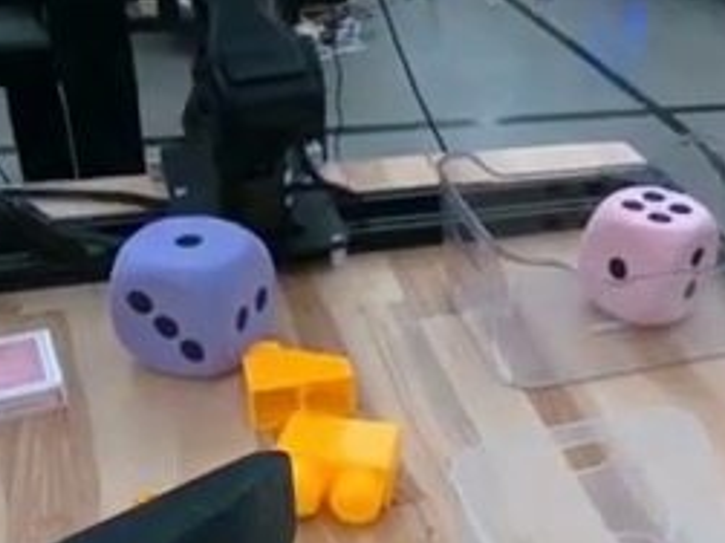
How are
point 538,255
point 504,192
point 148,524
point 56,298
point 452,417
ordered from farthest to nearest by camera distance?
point 504,192 > point 538,255 > point 56,298 > point 452,417 > point 148,524

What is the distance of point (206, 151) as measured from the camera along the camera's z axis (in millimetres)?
745

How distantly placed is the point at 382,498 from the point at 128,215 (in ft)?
1.25

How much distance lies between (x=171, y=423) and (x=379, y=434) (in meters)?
0.14

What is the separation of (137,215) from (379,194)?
19.8 centimetres

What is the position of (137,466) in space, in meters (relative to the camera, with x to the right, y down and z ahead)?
(-0.126, 0.114, 0.573)

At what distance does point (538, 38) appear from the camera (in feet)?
14.45

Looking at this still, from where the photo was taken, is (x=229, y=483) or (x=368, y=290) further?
(x=368, y=290)

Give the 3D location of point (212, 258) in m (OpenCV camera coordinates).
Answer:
(-0.089, -0.007, 0.619)

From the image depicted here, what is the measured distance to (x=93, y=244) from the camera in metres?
0.75

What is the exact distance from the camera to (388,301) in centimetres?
72.8

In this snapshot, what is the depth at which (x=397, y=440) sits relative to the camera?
1.791 ft

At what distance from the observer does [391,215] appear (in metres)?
0.82

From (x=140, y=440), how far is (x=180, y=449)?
1.04 inches

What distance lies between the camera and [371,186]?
0.88m

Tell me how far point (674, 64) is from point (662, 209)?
373.6 cm

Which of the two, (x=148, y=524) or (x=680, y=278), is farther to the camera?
(x=680, y=278)

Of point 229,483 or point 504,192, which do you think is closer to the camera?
point 229,483

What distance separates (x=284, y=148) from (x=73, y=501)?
308 mm

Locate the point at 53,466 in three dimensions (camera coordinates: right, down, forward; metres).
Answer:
(-0.172, 0.113, 0.575)

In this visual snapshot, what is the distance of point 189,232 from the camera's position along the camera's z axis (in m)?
0.65

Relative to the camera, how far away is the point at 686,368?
0.65 meters

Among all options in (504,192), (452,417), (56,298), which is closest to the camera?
(452,417)
